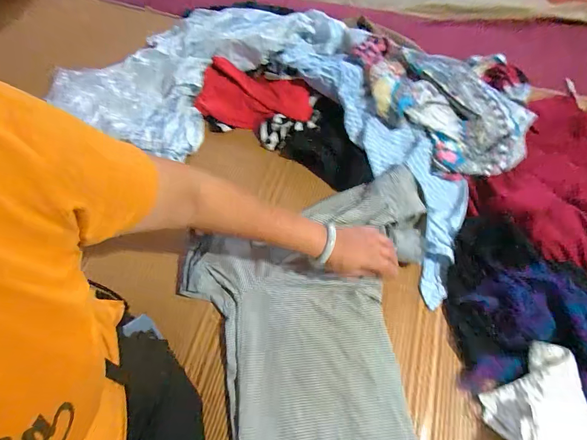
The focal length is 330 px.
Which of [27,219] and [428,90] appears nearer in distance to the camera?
[27,219]

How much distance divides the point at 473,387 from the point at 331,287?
0.27 metres

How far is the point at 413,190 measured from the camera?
0.64 m

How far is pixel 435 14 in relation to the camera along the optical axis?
1075 millimetres

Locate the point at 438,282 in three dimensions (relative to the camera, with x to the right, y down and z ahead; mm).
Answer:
(265, 115, 611)

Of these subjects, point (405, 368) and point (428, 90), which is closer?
point (405, 368)

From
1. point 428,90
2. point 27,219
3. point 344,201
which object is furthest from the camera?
point 428,90

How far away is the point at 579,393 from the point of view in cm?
47.7

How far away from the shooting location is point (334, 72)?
71.6 centimetres

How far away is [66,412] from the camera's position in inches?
9.65

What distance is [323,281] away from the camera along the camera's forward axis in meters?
0.60

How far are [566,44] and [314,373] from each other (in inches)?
45.98

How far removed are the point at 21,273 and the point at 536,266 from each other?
67.8 centimetres

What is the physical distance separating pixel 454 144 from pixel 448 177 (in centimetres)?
6.8

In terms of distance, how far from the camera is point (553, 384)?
1.596 ft

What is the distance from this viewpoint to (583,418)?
473mm

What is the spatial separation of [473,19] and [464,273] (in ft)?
2.99

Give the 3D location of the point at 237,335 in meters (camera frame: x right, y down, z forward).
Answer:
(-0.093, 0.193, 0.557)

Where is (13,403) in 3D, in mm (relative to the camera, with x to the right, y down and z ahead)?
(-179, 117, 214)

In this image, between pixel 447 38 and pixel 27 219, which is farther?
pixel 447 38

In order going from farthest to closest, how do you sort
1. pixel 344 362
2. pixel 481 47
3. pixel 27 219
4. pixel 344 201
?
pixel 481 47 > pixel 344 201 > pixel 344 362 > pixel 27 219

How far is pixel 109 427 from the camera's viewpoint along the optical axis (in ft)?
1.15

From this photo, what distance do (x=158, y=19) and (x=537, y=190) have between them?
1.10 m
